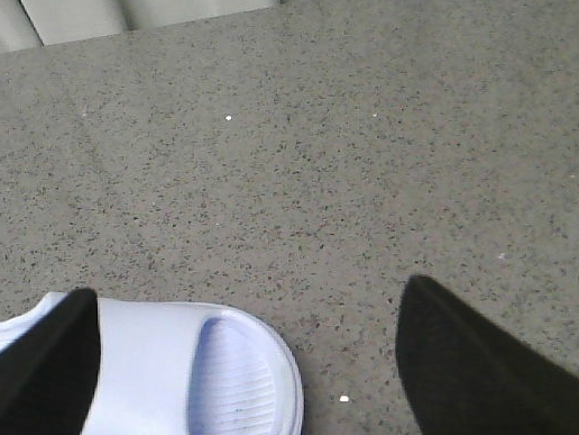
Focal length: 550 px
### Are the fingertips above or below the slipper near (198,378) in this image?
above

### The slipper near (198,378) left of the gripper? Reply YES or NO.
YES

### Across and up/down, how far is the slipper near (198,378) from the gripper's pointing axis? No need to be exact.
2cm to the left, then 11cm down

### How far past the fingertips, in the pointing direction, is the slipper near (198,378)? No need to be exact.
11cm

